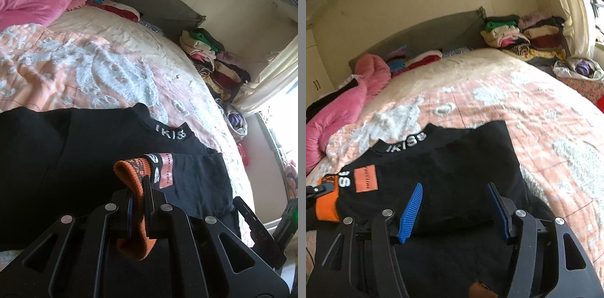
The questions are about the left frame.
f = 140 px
Query: Which object lies further away from the lens, the black sweater seen at (23, 160) or the point at (216, 68)? Answer in a sentence.
Result: From the camera's viewpoint, the farther of the black sweater seen at (23, 160) and the point at (216, 68) is the point at (216, 68).
Query: So how far away from us is the point at (160, 183) in this picture, in centimetres? Tell me briefly.
Result: The depth of the point at (160, 183) is 18.2 centimetres.
Query: What's the depth of the point at (110, 217) in this frame, in centimetres? Answer in a sentence.
Result: As far as I can tell, the point at (110, 217) is 7.0 centimetres from the camera.
Query: Tell me the distance between the camera and the point at (168, 111). [centimetres] Answer in a sentence.
Result: As far as I can tell, the point at (168, 111) is 34.3 centimetres from the camera.
Query: between the point at (118, 118) and the point at (65, 179) which is further from camera
Answer in a sentence.
Result: Of the two, the point at (118, 118) and the point at (65, 179), the farther is the point at (118, 118).
Query: How far from the camera would you say the point at (236, 94) is, in centimetres? Answer in a sentence.
Result: Looking through the camera, the point at (236, 94) is about 152.8 centimetres away.
Query: What's the as-the-crow-flies distance from the black sweater seen at (23, 160) to the point at (160, 183), in centimetres? Answer in a sentence.
Result: As the crow flies, the black sweater seen at (23, 160) to the point at (160, 183) is 16.4 centimetres.
Query: How much is the distance from the point at (168, 111) to the point at (236, 94), in centimetres? Answer in a sentence.
Result: A string stretched from the point at (168, 111) to the point at (236, 94) would measure 175.0 centimetres.
